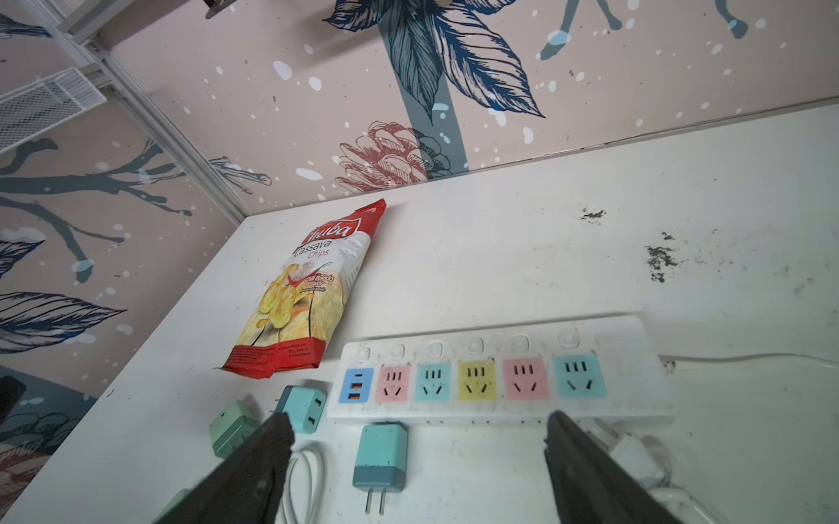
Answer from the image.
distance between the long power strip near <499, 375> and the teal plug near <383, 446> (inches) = 4.7
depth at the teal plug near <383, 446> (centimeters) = 26.5
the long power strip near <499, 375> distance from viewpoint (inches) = 10.4
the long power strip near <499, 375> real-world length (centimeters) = 29.8
